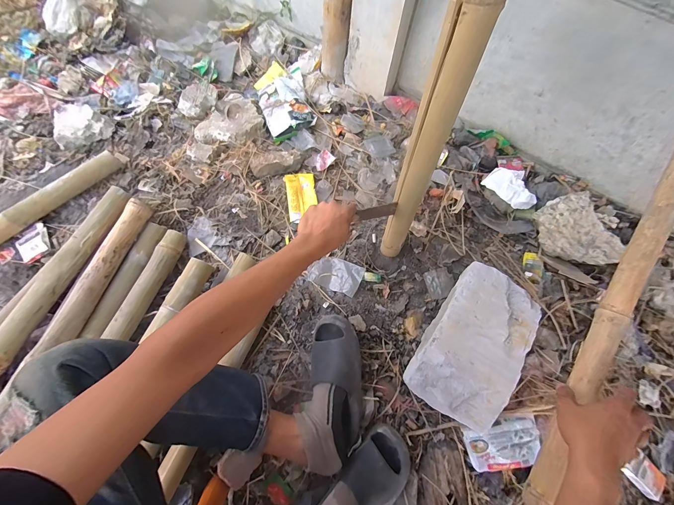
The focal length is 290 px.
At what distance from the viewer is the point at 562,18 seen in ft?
2.14

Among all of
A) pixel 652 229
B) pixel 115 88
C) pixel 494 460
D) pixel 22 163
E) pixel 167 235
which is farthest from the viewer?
pixel 115 88

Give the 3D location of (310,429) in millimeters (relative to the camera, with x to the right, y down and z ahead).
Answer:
(-51, 338, 548)

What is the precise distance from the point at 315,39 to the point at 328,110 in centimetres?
29.9

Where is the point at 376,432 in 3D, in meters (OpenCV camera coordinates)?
(0.085, 0.393, 0.629)

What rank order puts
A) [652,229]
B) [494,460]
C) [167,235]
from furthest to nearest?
[167,235] → [494,460] → [652,229]

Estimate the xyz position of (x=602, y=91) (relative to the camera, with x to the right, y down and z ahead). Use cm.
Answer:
(64.3, -39.0, 69.7)

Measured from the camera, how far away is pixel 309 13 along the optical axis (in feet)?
3.30

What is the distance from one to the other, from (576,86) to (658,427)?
838 millimetres

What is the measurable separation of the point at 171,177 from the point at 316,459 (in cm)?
83.5

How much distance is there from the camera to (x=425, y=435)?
2.209 feet

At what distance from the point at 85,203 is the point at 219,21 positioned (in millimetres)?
875

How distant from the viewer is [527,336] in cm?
66.6

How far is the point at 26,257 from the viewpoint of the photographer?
736mm

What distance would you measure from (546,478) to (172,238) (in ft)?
2.94

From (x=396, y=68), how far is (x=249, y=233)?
71.7 centimetres

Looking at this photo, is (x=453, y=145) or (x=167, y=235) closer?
(x=167, y=235)

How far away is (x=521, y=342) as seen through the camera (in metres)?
0.66

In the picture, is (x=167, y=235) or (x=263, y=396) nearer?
(x=263, y=396)

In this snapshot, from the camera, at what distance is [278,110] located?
37.31 inches

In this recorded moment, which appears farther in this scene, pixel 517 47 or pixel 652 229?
pixel 517 47

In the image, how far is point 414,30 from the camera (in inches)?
34.08

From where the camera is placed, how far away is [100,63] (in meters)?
1.02
